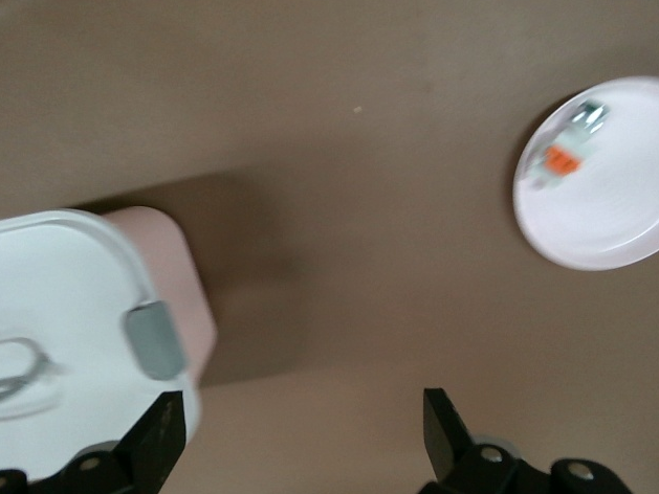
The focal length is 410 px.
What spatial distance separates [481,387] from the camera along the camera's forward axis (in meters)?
0.493

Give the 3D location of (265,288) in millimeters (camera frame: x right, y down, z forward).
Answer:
(-74, 48, 471)

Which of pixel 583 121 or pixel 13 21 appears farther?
pixel 13 21

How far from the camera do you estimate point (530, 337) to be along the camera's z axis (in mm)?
468

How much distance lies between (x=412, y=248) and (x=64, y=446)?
38.4 centimetres

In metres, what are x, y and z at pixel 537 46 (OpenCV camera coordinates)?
(0.195, -0.188, 0.377)

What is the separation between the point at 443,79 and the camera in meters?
0.391

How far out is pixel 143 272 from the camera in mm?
313

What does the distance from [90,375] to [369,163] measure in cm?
32.0

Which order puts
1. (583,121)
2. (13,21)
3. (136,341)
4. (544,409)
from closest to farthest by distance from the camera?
(136,341) < (583,121) < (13,21) < (544,409)

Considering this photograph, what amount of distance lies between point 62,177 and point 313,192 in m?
0.279

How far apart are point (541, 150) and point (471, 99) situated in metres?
0.082

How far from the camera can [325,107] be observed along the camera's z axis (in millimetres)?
406

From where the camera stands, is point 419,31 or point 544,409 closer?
point 419,31

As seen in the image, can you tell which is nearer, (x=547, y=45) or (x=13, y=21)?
(x=547, y=45)

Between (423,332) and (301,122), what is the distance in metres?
0.273

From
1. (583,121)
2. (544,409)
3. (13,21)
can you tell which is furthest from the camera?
(544,409)

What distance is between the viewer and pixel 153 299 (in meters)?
0.320

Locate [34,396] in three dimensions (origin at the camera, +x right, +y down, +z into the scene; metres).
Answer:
(-0.254, 0.129, 0.346)

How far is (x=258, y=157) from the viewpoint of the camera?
426 mm

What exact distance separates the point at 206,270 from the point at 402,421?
1.017 ft

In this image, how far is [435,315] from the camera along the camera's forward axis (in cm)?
46.8

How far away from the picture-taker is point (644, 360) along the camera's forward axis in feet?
1.534
